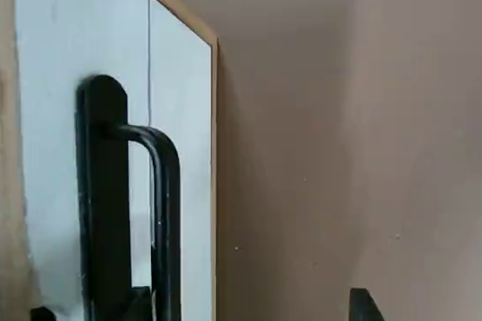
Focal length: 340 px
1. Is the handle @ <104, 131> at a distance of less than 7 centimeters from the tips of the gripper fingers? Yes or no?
no
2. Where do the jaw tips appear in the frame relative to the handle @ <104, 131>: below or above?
below
